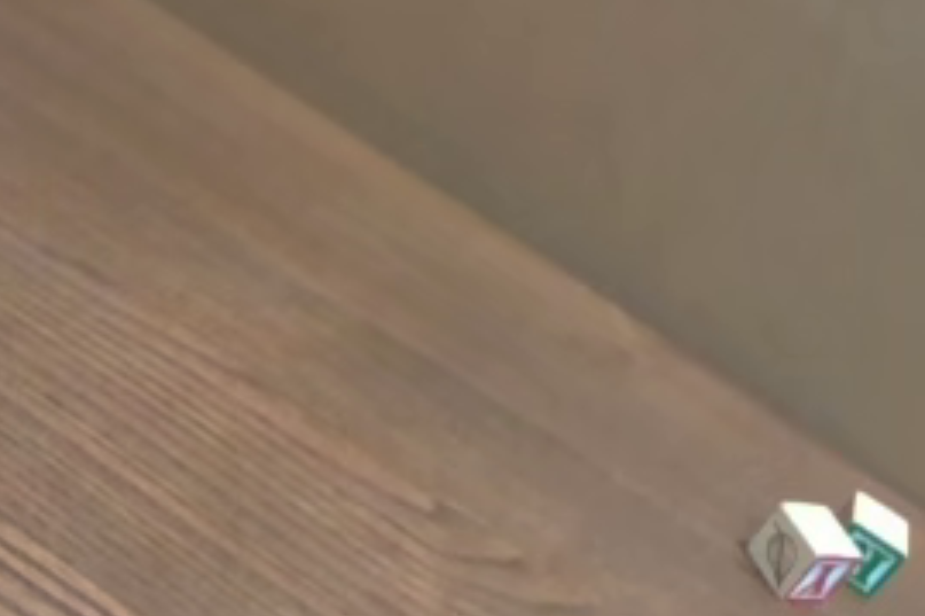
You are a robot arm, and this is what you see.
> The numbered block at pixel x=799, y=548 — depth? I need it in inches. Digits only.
18.5
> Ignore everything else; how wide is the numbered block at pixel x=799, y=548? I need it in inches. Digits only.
1.6
